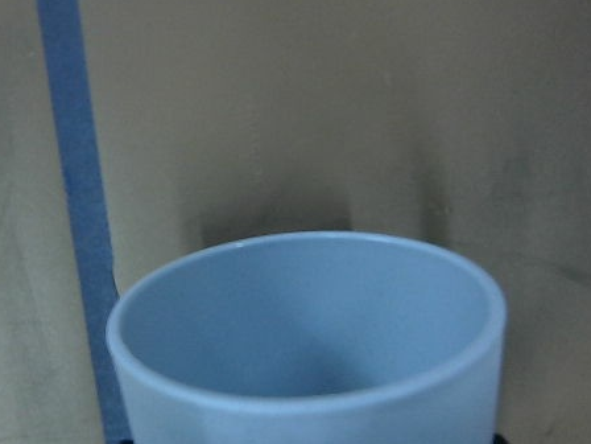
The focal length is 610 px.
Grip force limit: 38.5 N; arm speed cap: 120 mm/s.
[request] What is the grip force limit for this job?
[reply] The grip force limit is 38.5 N.
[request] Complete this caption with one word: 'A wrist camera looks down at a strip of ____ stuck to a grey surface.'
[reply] Tape
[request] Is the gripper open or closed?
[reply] Can't tell; its fingers aren't clearly visible.
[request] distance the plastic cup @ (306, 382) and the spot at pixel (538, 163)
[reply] 86 mm.
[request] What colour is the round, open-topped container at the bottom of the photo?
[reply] The container is light blue.
